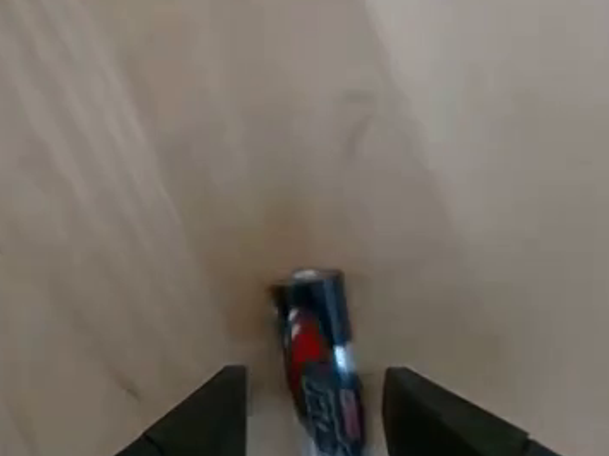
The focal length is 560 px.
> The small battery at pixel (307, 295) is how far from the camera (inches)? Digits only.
4
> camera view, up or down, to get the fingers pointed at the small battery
up
